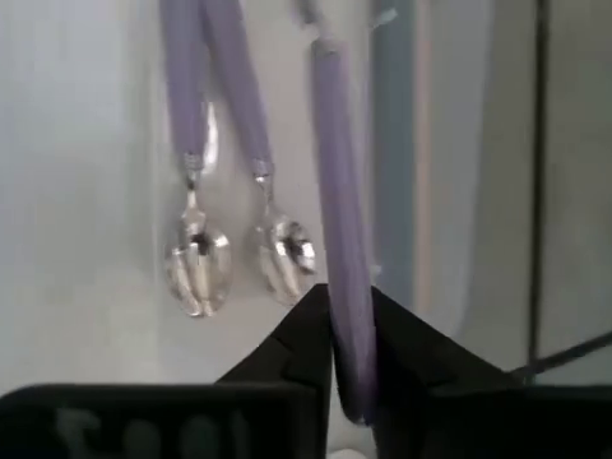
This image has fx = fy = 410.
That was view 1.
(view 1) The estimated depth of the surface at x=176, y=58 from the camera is 20.2 centimeters.
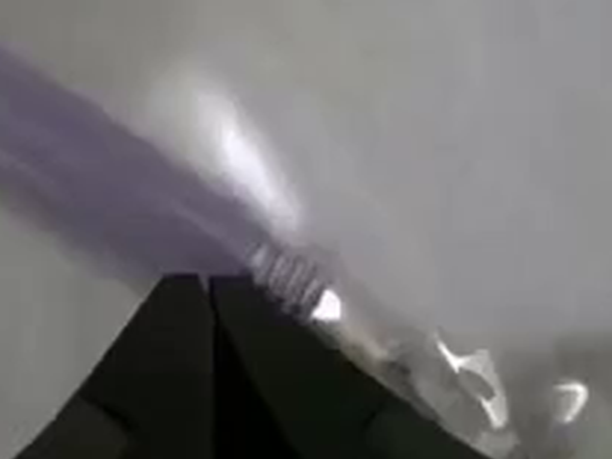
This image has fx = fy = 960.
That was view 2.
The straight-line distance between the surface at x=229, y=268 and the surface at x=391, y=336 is 2.2 centimeters.
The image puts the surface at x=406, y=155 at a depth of 13.1 centimeters.
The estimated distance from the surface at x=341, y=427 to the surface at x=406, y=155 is 6.5 centimeters.
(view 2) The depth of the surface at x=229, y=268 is 12.5 centimeters.
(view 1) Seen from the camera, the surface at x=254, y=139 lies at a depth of 22.2 centimeters.
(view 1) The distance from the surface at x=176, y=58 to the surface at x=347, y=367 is 17.8 centimeters.
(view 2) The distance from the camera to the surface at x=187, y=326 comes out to 9.0 centimeters.
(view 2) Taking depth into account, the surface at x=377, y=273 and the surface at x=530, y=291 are 1.9 centimeters apart.
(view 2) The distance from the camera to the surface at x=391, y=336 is 12.6 centimeters.
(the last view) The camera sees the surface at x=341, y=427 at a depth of 7.3 centimeters.
